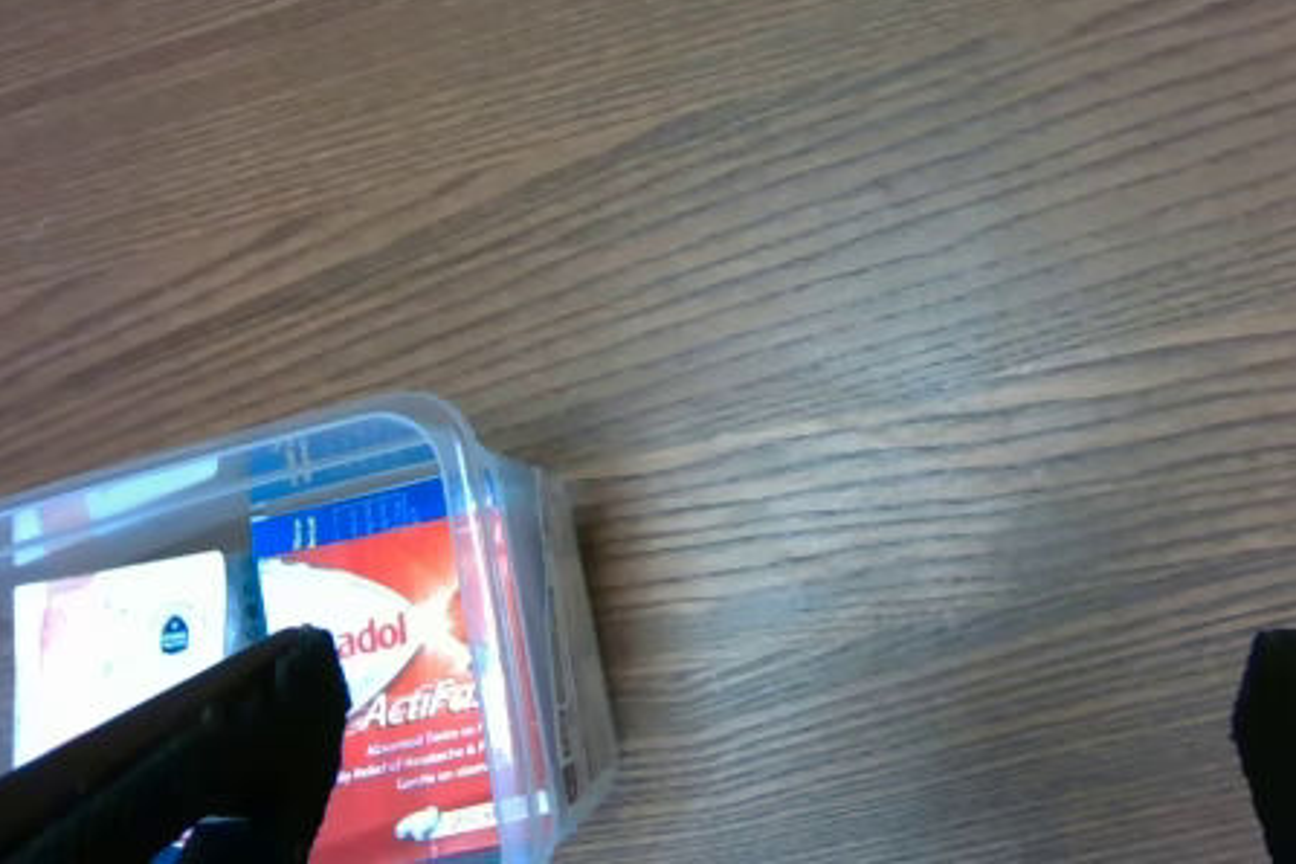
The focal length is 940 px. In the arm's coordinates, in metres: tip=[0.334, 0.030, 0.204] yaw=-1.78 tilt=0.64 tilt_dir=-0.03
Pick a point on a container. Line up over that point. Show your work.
Container: pixel (195, 500)
Where the gripper would land: (868, 579)
Error right in the image ≈ -0.194 m
Error up in the image ≈ 0.021 m
Image right, in the arm's axes = (cos(yaw), sin(yaw)) = (cos(-1.78), sin(-1.78)) = (-0.208, -0.978)
Image up, in the arm's axes = (-sin(yaw), cos(yaw)) = (0.978, -0.208)
Move = error right × image right + error up × image up = -0.194 × (-0.208, -0.978) + 0.021 × (0.978, -0.208) = (0.061, 0.185) m
Goal = tip + move = (0.334, 0.030) + (0.061, 0.185) = (0.395, 0.215) m
Distance to move = √(0.061² + 0.185²) = 0.195 m
Lined up before the move (within 0.02 m)? 0.195 ≥ 0.02, so no
